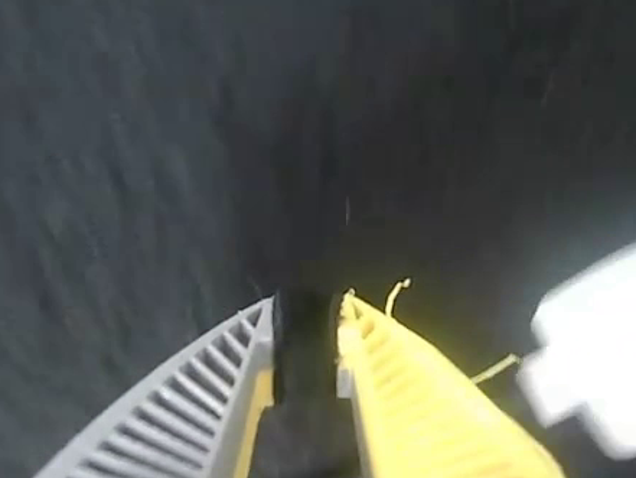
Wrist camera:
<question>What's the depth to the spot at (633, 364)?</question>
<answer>about 12.7 cm</answer>
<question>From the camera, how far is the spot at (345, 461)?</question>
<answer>about 13.4 cm</answer>
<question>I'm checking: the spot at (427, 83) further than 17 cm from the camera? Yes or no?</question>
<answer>no</answer>
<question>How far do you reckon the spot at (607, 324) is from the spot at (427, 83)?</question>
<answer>about 5.9 cm</answer>
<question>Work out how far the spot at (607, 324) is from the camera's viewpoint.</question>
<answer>about 12.7 cm</answer>
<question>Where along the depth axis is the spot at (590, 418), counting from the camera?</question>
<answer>about 13.2 cm</answer>
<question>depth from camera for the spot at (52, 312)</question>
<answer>about 13.0 cm</answer>
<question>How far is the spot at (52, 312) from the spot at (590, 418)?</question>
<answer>about 10.9 cm</answer>
